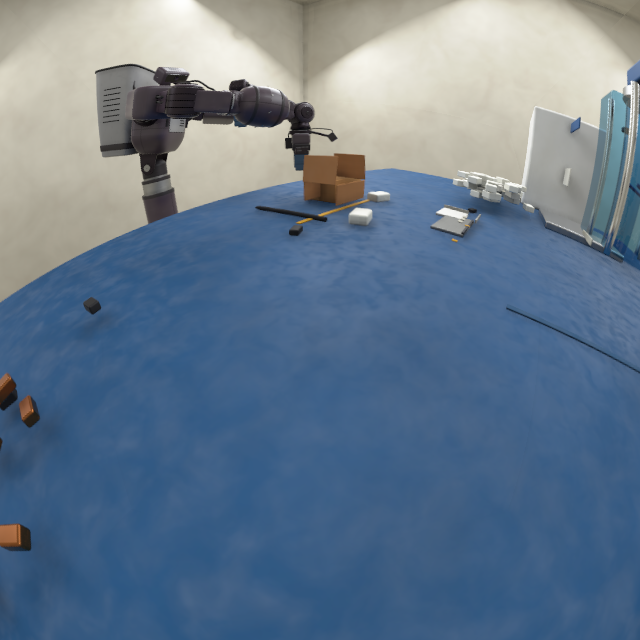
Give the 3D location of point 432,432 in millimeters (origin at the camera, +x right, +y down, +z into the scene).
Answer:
(86, 86, 189)

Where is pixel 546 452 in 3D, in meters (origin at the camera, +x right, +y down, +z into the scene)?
(0.186, 0.109, 0.157)

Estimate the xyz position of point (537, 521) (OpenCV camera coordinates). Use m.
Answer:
(0.152, 0.140, 0.115)

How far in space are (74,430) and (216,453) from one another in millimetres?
151

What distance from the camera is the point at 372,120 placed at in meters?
2.445

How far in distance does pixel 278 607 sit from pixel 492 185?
1023 mm

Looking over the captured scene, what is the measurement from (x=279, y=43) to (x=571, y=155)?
315.9 cm

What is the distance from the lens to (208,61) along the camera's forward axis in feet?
5.425

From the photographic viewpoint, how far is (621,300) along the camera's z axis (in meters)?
0.356

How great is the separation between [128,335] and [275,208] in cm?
50.4

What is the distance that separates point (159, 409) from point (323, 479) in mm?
148

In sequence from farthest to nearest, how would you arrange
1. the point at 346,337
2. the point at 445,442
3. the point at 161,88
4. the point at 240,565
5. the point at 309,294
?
the point at 161,88
the point at 309,294
the point at 346,337
the point at 445,442
the point at 240,565

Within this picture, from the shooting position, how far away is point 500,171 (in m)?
1.956

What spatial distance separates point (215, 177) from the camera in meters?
2.392

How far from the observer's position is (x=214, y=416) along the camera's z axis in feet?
0.664

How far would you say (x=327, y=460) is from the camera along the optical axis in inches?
6.89

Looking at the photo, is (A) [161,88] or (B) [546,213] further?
(B) [546,213]

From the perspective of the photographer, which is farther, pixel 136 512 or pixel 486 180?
pixel 486 180

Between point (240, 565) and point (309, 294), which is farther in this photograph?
point (309, 294)

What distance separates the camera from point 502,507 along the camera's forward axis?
0.431 ft

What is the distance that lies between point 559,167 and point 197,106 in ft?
5.058

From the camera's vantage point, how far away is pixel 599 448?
143mm

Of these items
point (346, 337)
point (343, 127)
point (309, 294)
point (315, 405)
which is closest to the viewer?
point (315, 405)
